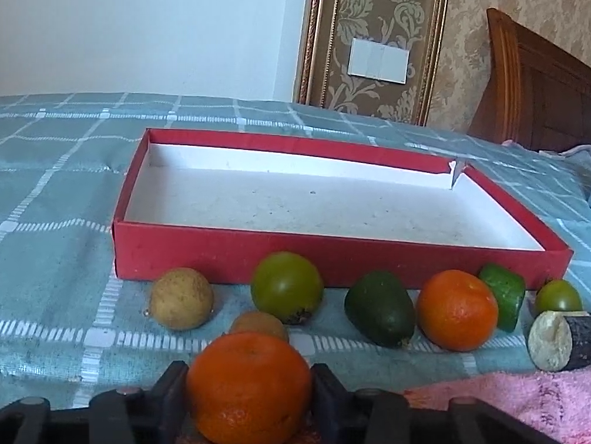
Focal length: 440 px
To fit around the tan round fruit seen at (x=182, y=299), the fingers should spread 3.0 centimeters.
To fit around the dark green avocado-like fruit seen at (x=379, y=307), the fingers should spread 3.8 centimeters.
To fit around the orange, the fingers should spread 4.0 centimeters.
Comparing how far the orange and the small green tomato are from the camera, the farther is the small green tomato.
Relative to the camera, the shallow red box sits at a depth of 22.6 centimeters.
